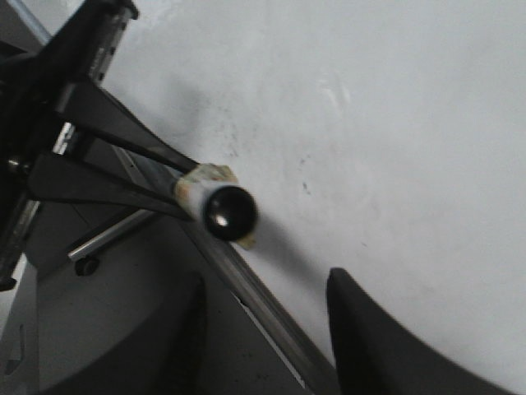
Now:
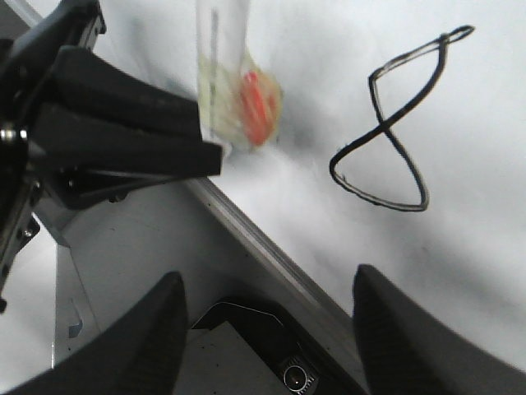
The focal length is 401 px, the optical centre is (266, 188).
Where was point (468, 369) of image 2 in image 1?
on the gripper
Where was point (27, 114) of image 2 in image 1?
moved
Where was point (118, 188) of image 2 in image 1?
moved
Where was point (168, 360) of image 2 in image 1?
on the gripper
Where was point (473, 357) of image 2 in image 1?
on the gripper
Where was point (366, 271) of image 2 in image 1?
on the gripper
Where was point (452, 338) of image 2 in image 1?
on the gripper
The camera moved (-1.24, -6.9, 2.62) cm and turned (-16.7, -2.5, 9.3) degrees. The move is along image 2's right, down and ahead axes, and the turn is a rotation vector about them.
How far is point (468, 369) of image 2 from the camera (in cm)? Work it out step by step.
In image 1: it moves with the camera, so can't triangulate
Depth ≈ 6.4 cm
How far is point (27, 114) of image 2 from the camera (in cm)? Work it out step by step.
In image 1: it moved, so can't triangulate
Depth ≈ 14.8 cm
